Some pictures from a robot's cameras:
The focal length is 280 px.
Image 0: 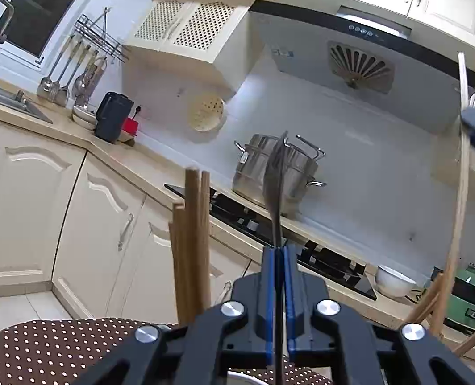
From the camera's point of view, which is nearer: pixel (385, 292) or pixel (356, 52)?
pixel (385, 292)
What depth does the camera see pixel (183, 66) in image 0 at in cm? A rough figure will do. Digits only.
136
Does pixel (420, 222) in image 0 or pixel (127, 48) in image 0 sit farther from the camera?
pixel (127, 48) in image 0
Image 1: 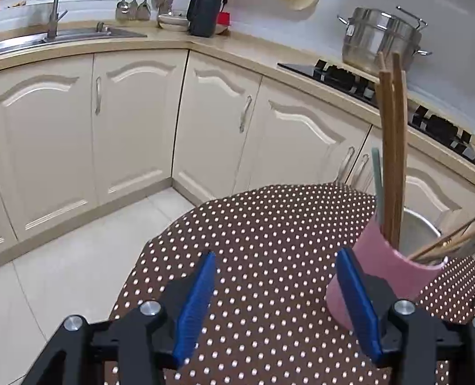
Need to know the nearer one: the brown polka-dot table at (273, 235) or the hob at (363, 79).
brown polka-dot table
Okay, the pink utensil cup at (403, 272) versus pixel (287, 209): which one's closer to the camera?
pink utensil cup at (403, 272)
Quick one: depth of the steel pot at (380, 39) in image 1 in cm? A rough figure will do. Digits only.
74
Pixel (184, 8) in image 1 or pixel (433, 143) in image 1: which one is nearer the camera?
pixel (433, 143) in image 1
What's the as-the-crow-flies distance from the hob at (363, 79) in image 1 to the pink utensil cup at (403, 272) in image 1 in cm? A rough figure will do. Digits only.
82
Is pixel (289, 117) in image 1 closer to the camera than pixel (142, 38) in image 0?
yes
